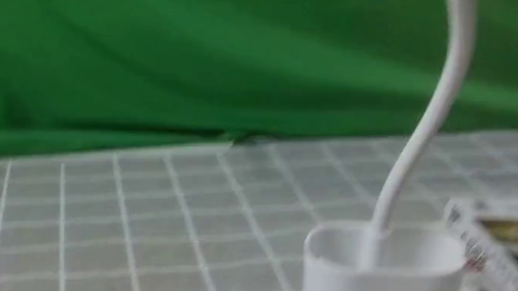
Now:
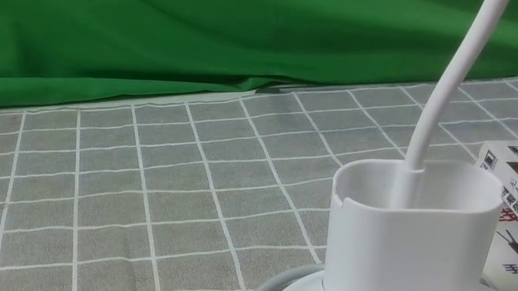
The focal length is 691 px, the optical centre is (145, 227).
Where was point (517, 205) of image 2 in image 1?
[484, 257]
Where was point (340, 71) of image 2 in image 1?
[312, 126]
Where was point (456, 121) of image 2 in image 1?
[425, 175]
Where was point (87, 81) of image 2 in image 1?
[72, 133]
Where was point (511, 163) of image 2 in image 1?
[476, 219]
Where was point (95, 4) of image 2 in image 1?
[80, 62]
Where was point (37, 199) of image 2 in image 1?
[24, 247]
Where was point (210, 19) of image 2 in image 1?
[190, 77]
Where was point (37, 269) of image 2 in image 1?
out of view
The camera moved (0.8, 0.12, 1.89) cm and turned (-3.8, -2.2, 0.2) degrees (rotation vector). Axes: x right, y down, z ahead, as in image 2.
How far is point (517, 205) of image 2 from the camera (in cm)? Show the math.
Match in image 1: (484, 257)
Lens distortion: small
Corrected for the turn = (484, 257) rotated by (3.8, 2.2, -0.2) degrees = (517, 210)
Disparity in y = 210 - 205 = 5 px, too small to triangulate
Depth by eye ≈ 40.1 cm
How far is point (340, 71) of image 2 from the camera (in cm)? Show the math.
Match in image 1: (312, 126)
Lens distortion: small
Corrected for the turn = (312, 126) rotated by (3.8, 2.2, -0.2) degrees = (342, 77)
Disparity in y = 77 - 71 = 6 px, too small to triangulate
Depth by eye ≈ 63.7 cm
